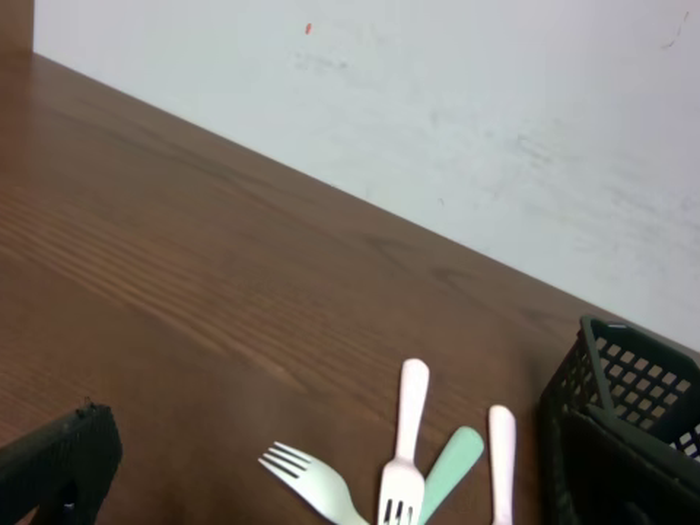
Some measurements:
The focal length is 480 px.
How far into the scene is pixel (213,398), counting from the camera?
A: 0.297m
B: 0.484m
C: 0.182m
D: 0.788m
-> A: 0.297m
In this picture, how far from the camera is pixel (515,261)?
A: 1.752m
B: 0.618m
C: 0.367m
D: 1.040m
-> B: 0.618m
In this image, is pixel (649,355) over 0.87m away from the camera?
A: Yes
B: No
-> B: No
